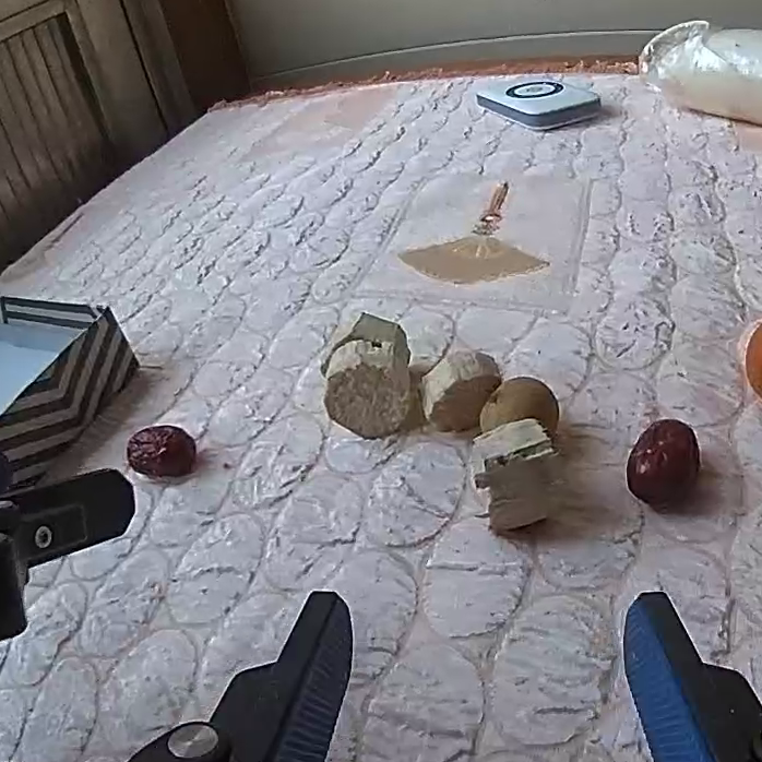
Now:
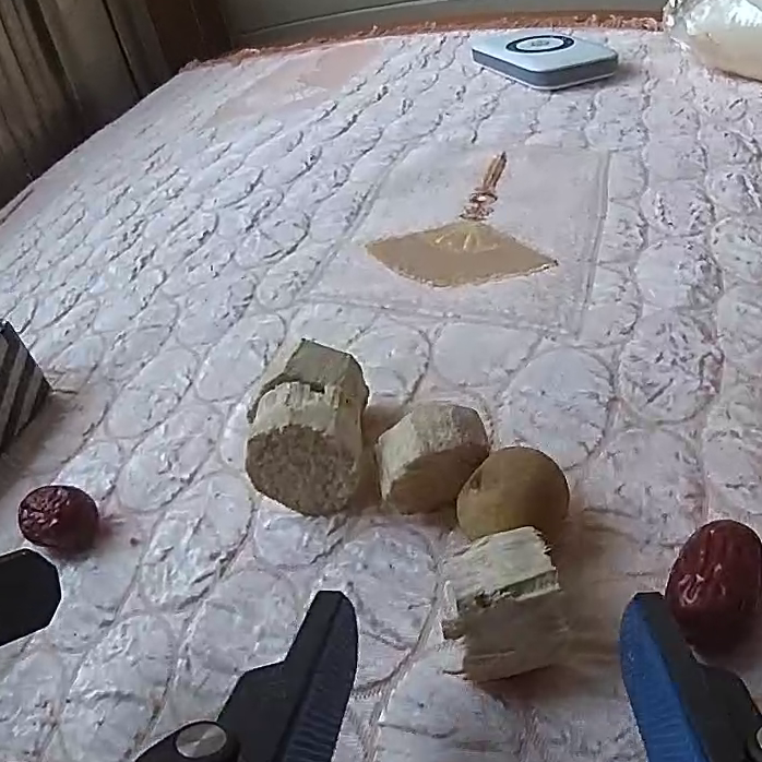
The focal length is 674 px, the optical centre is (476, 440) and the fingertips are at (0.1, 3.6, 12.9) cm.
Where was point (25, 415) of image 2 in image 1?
[118, 384]
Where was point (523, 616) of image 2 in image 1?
[529, 472]
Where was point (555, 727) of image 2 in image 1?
[553, 558]
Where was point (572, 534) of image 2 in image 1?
[562, 440]
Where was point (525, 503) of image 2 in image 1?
[529, 411]
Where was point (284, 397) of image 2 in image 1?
[353, 349]
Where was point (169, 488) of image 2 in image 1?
[254, 427]
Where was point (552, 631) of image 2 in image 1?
[549, 484]
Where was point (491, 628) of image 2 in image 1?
[507, 481]
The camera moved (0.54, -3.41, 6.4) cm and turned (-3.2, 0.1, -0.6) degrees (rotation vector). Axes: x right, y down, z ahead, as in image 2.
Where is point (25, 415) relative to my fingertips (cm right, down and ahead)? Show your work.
Same point in image 1: (118, 384)
Lens distortion: too large to triangulate
Depth ≈ 21.6 cm
Right of the camera ≈ -17.2 cm
Down from the camera ≈ -1.0 cm
Offset = (right, down, depth) - fingertips = (-17.2, -1.0, 21.6) - (0.1, 3.6, 12.9) = (-17.3, -4.6, 8.7) cm
Would the fingertips close on that exact spot? no
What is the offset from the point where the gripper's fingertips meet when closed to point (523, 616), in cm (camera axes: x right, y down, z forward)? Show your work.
Same point in image 1: (529, 472)
Lens distortion: small
Without the rotation = (529, 472) rotated by (3.2, -0.1, 0.6) degrees = (528, 435)
Parallax in y = 435 - 616 = -181 px
Pixels from centre = 435 - 440 = -5 px
Depth = (focal length * move down - pixels from centre * move ahead) / parallax = (674 * (-3.41) - (-5) * 6.4) / (-181) = (-2298.34 - (-32)) / (-181) = -2266.34 / (-181) = 12.5 cm
Right of the camera = (x - centre x) * depth / focal length = (523 - 476) * 12.5 / 674 = 0.9 cm
Down from the camera = (y - centre y) * depth / focal length = (616 - 440) * 12.5 / 674 = 3.3 cm
Offset = (right, down, depth) - fingertips = (0.9, 3.3, 12.5) - (0.1, 3.6, 12.9) = (0.8, -0.3, -0.4) cm
Would the fingertips close on that exact spot? yes
